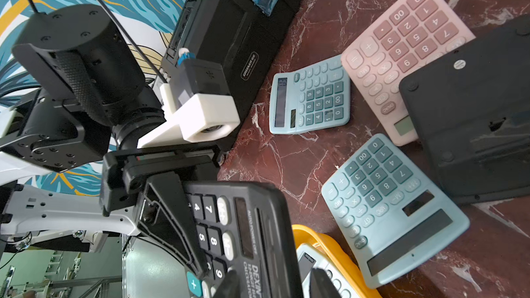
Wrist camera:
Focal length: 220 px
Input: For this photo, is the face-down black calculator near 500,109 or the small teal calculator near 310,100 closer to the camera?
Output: the face-down black calculator
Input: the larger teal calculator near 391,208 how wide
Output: 14.6 cm
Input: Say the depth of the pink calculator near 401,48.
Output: 26.8 cm
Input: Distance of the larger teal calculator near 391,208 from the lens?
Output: 25.6 cm
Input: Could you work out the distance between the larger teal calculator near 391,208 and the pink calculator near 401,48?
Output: 18.0 cm
